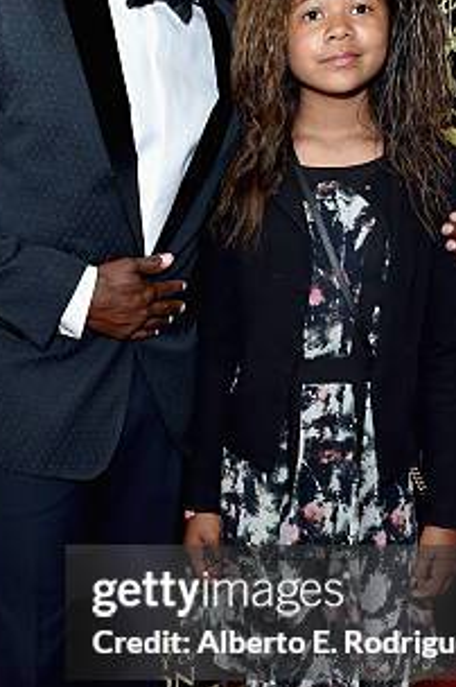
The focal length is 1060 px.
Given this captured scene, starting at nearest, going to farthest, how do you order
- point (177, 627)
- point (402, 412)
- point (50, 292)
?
point (50, 292) → point (402, 412) → point (177, 627)

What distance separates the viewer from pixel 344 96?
1.69 metres

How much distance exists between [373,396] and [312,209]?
322 mm

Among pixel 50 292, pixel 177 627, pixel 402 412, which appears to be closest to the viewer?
pixel 50 292

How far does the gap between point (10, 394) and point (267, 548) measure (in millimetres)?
531

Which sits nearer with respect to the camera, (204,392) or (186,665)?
(204,392)

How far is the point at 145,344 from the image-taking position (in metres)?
1.67

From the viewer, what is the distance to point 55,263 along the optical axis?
1502mm

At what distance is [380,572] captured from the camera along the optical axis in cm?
183

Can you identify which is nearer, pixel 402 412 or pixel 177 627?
pixel 402 412

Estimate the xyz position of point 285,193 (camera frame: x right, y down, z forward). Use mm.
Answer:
(89, -234, 1683)

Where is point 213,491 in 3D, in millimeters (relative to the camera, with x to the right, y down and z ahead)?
(-26, 257, 1837)

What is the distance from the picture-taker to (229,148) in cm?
173

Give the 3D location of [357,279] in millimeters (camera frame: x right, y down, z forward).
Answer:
(205, -101, 1707)

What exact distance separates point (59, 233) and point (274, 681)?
34.9 inches

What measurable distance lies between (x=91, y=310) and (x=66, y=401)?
0.17 meters

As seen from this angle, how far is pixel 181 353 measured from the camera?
1.72 meters

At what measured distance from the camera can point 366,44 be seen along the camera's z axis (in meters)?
1.63

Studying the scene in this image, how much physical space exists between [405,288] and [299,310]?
174 millimetres

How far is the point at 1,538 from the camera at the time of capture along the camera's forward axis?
169 cm

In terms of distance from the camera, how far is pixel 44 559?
169cm

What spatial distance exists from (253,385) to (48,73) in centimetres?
59

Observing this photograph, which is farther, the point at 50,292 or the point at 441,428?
the point at 441,428
